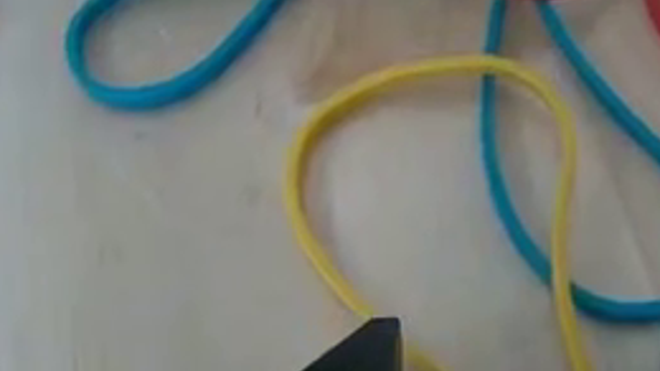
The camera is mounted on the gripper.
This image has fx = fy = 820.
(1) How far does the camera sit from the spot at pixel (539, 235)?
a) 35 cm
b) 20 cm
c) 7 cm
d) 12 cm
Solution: d
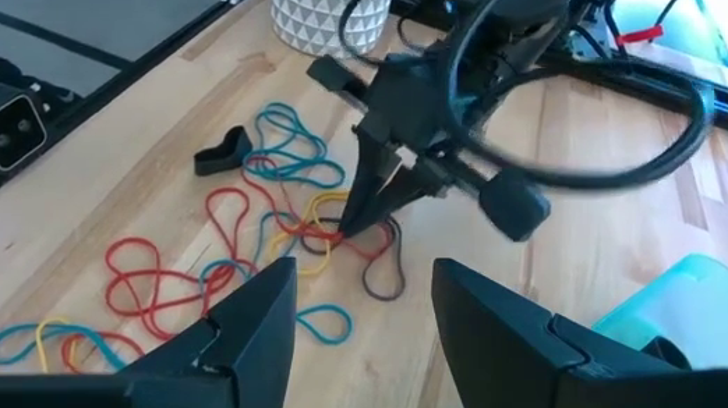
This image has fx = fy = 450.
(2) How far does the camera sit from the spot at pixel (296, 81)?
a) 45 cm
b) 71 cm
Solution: a
